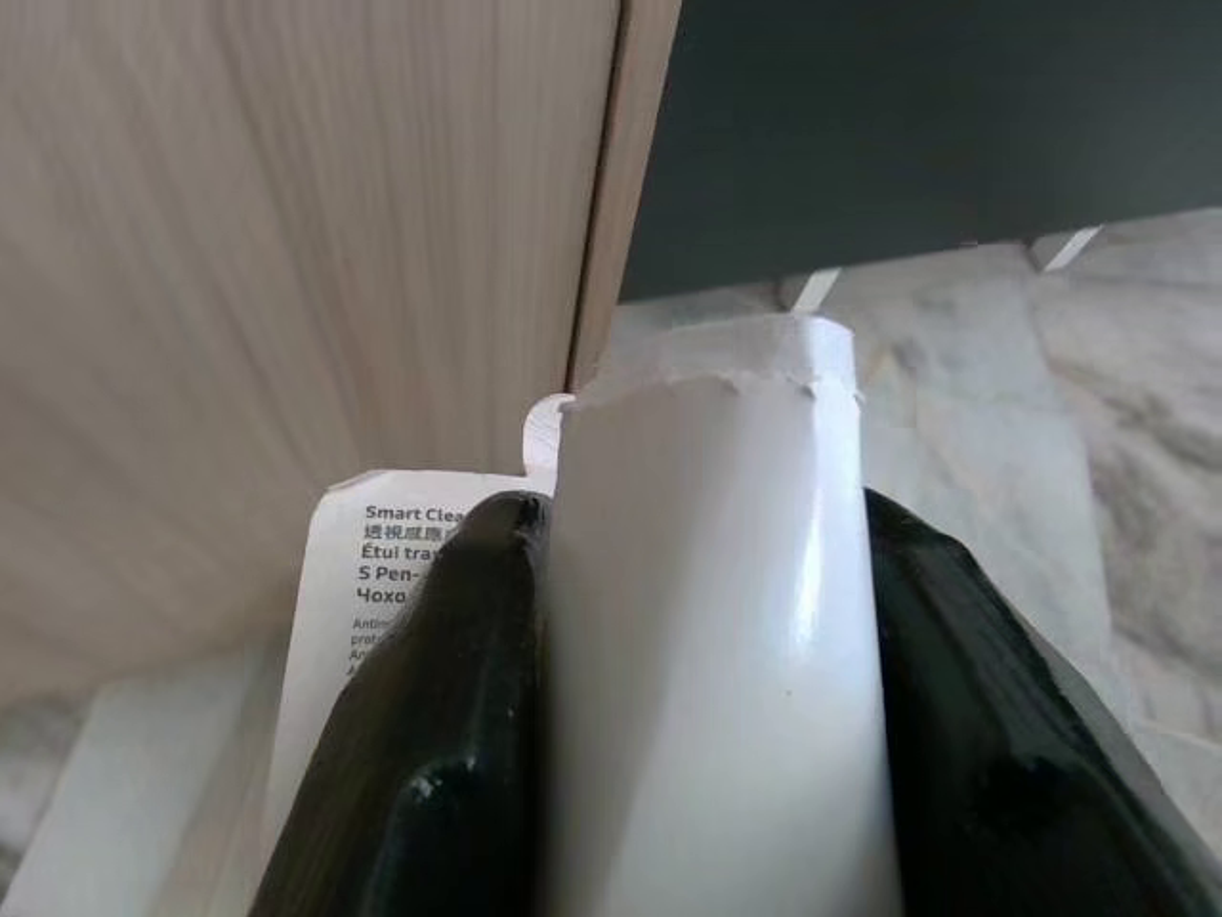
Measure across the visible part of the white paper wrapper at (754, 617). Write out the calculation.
True size: about 2.7 cm
Endpoints: (552, 617), (873, 617)
Size in pixels = 873 - 552 = 321 px
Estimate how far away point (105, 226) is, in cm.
20.2
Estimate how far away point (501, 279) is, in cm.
28.1
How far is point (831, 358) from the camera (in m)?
0.067
